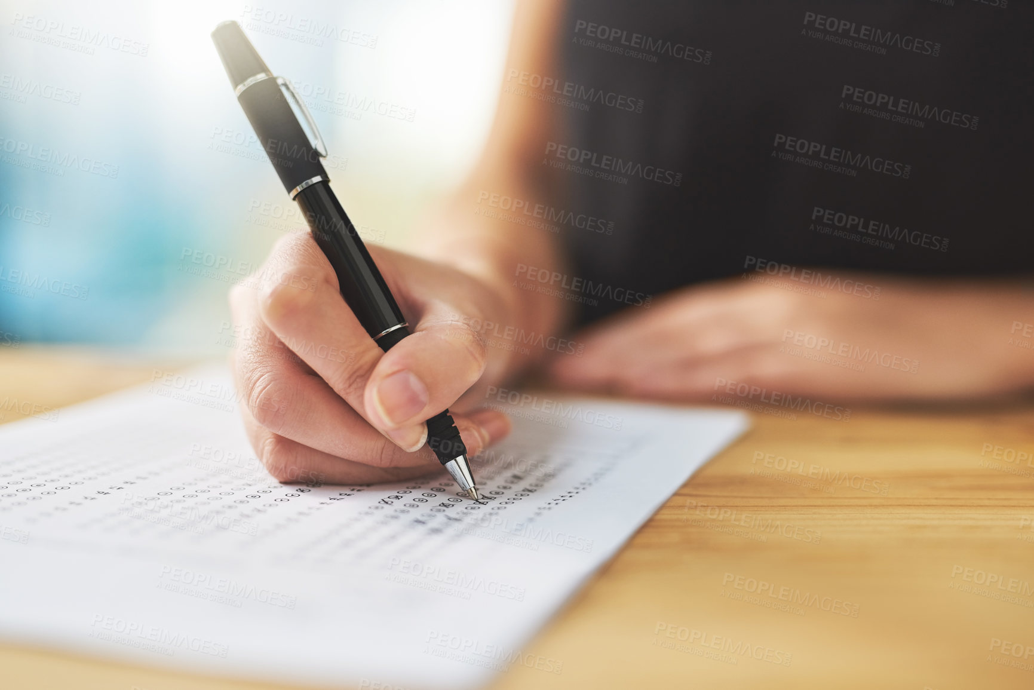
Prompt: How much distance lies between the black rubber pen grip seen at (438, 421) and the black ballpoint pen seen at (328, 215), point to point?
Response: roughly 58 mm

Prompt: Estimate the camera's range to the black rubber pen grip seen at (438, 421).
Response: roughly 220 mm

